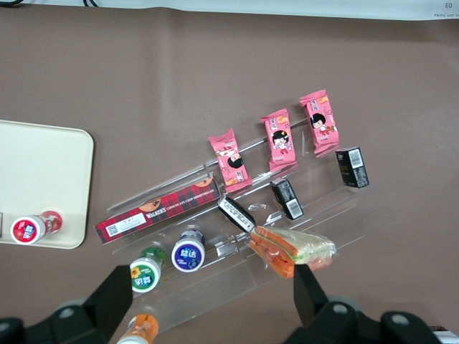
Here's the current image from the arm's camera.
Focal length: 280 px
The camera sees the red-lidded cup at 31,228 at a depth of 53.0 centimeters.
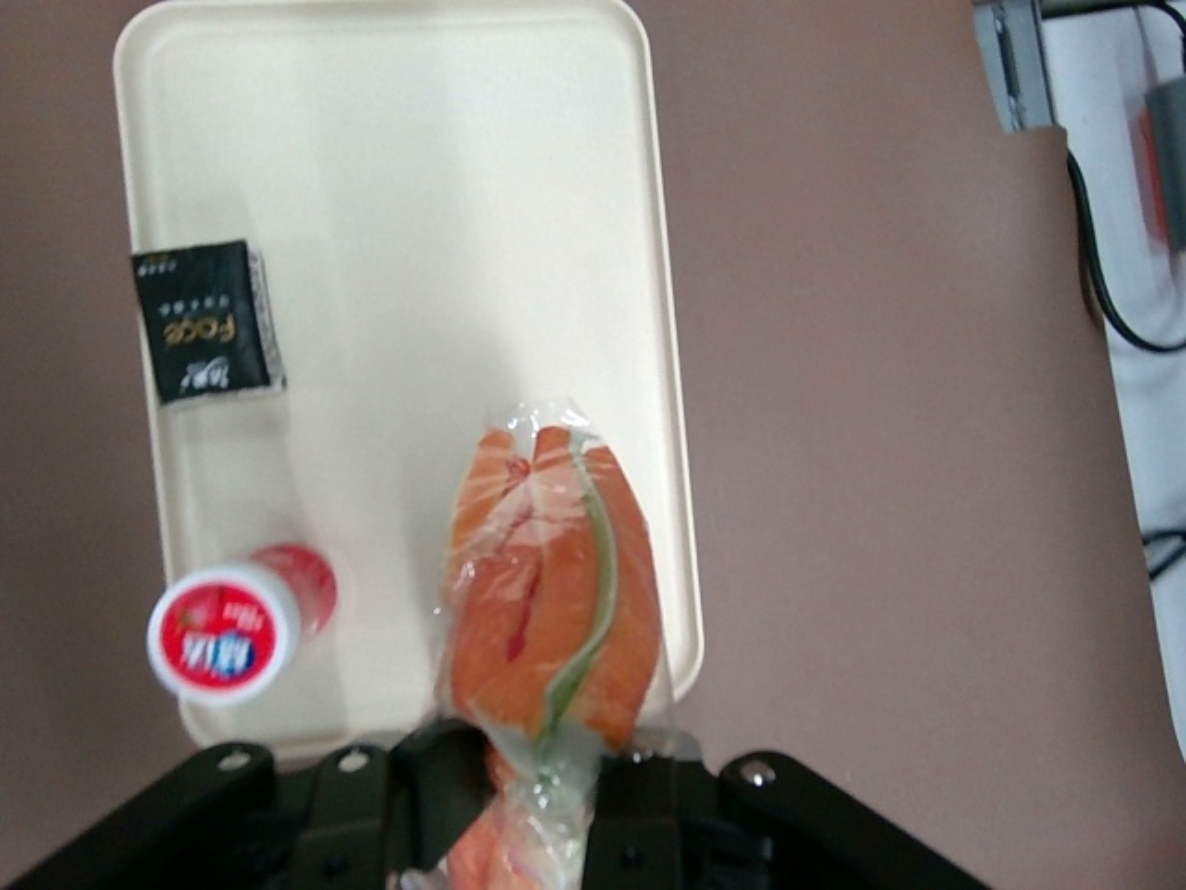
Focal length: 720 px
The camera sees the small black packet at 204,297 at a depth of 33.3 centimeters.
